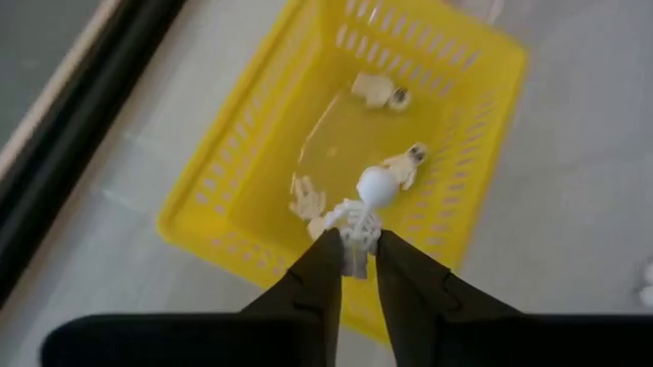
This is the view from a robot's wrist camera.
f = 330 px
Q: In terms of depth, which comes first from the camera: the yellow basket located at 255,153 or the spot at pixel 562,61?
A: yellow basket located at 255,153
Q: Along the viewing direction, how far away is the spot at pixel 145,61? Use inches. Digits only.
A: 7.5
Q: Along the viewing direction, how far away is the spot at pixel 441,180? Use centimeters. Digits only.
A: 17.0
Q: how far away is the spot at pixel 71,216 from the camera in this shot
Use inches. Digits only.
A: 6.7
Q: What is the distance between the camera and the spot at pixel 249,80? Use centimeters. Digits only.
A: 13.8
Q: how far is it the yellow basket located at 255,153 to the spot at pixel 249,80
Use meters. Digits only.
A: 0.044
